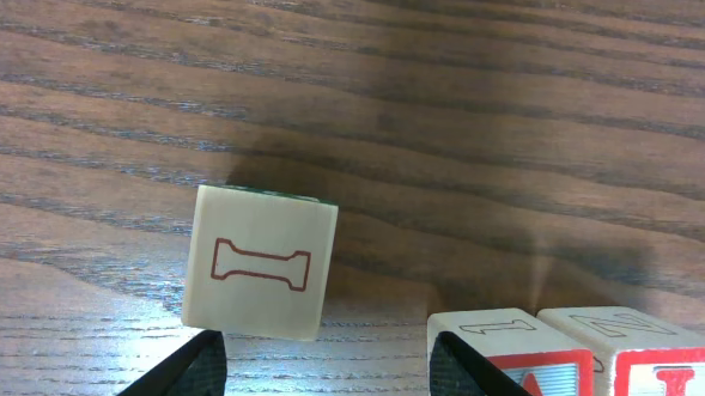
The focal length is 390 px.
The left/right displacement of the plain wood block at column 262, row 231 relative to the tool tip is 0.5 inches left.
